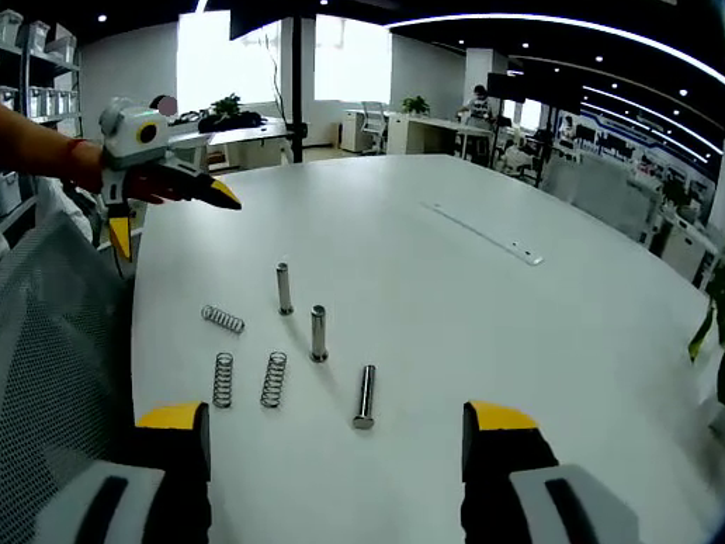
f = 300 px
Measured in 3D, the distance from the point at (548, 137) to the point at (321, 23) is 4.0 m.
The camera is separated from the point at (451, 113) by 5.9 m.
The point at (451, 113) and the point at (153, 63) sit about 6.0 m from each other.
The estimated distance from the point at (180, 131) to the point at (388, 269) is 2.6 m.
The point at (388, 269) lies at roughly 0.4 m from the camera.
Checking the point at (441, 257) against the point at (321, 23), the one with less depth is the point at (441, 257).
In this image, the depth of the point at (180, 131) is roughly 2.1 m.
